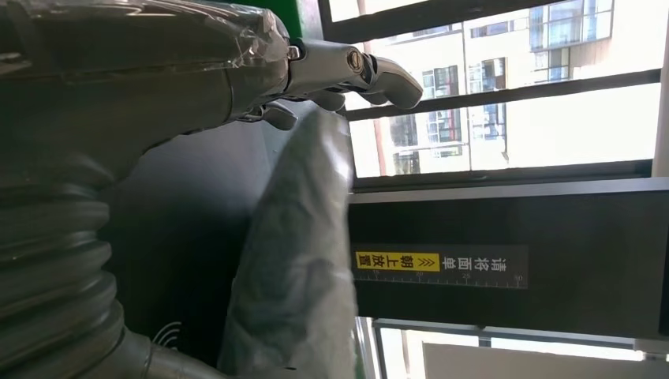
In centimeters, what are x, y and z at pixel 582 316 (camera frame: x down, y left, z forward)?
(11.2, -22.3, 30.4)

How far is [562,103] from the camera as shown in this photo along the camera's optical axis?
1.68 meters

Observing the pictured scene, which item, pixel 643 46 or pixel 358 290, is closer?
pixel 358 290

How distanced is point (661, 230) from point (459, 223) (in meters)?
0.15

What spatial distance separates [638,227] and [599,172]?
1768 mm

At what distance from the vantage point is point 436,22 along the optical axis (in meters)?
1.74

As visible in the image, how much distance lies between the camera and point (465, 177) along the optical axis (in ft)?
6.31

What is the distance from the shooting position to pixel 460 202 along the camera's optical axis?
318 mm

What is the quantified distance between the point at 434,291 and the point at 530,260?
0.10 m

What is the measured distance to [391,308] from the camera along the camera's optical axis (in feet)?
1.22

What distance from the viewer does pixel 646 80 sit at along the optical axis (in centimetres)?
152.3

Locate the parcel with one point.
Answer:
(300, 261)

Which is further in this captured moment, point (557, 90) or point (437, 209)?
point (557, 90)

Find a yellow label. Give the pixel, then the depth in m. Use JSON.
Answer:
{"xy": [394, 261], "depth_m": 0.355}

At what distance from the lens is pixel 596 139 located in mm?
1666

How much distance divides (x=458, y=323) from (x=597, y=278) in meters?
0.13

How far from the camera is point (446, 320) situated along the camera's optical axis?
353 mm

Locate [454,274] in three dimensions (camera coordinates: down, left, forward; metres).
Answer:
(0.081, -0.119, 0.336)

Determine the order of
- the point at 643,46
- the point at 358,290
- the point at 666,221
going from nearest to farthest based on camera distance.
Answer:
the point at 666,221 → the point at 358,290 → the point at 643,46
